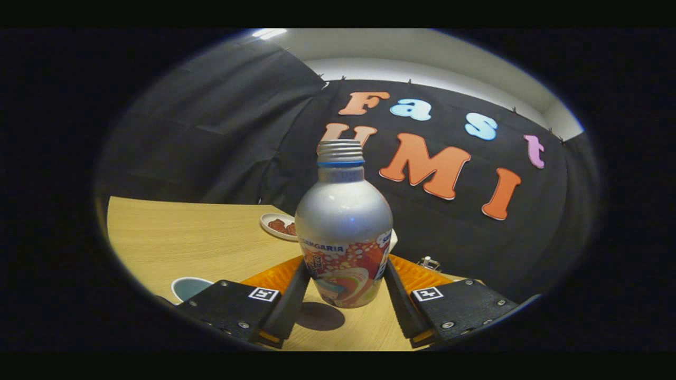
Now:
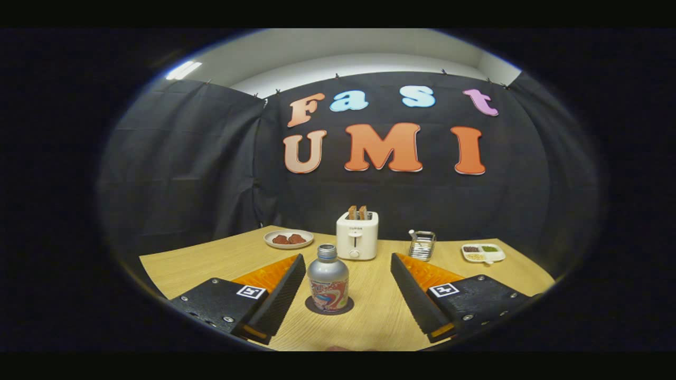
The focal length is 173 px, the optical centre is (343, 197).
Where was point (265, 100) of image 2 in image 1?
[326, 83]
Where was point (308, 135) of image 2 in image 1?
[356, 128]
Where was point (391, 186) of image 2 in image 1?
[415, 206]
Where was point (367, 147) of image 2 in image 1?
[411, 160]
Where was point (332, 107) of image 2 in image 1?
[393, 110]
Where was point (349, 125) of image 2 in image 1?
[403, 132]
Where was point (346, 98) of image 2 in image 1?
[410, 106]
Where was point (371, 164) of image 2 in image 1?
[406, 178]
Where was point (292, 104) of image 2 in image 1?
[353, 94]
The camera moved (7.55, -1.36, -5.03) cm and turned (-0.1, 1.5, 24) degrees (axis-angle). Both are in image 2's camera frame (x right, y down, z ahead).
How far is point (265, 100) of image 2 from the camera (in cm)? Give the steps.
Match in image 1: (326, 83)
Lens distortion: too large to triangulate
Depth ≈ 108.1 cm
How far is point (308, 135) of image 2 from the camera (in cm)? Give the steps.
Match in image 1: (356, 128)
Lens distortion: too large to triangulate
Depth ≈ 97.6 cm
